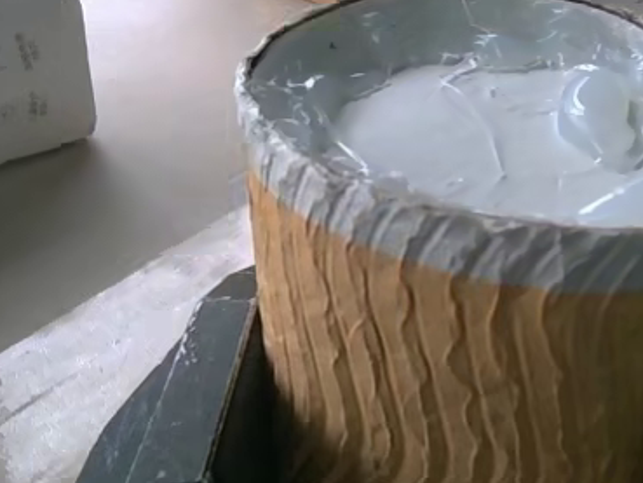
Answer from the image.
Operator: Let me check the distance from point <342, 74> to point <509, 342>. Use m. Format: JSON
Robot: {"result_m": 0.037}
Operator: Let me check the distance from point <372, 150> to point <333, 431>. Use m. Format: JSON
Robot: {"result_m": 0.027}
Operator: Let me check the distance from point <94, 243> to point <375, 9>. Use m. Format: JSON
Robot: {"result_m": 0.164}
